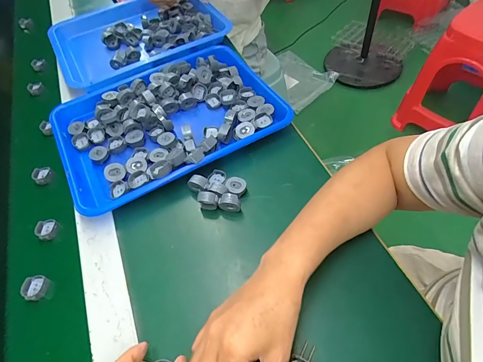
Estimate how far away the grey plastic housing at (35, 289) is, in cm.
39.3
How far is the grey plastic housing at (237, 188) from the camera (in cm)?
43.9
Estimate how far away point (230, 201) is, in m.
0.412
